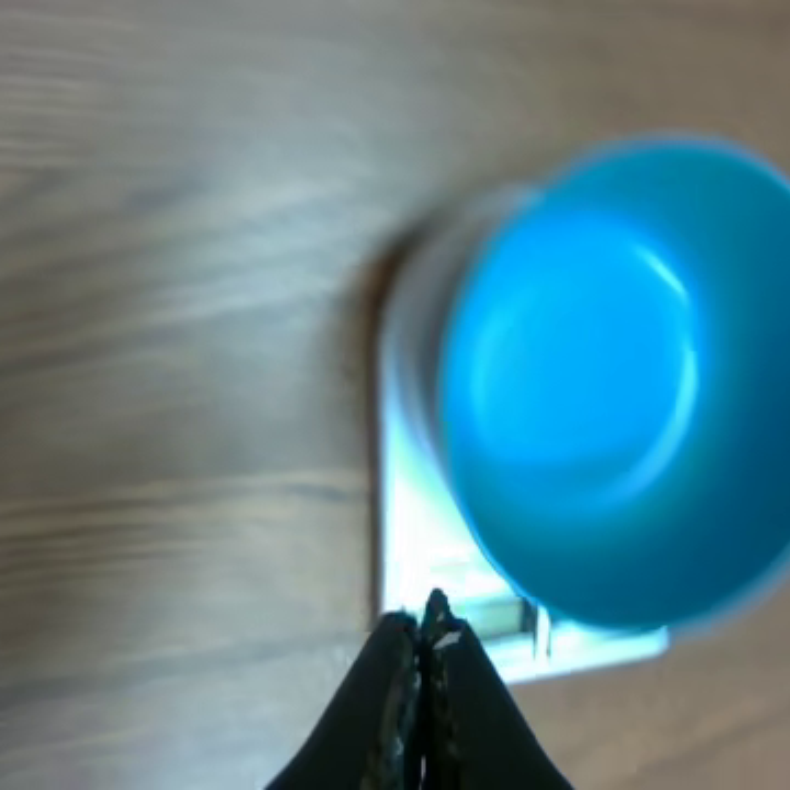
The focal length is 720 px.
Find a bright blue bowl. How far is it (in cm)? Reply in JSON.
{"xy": [652, 360], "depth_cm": 30.4}
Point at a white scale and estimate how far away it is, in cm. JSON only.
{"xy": [540, 646], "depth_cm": 33.3}
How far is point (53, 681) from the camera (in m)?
0.276
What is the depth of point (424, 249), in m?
0.295
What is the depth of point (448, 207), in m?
0.311
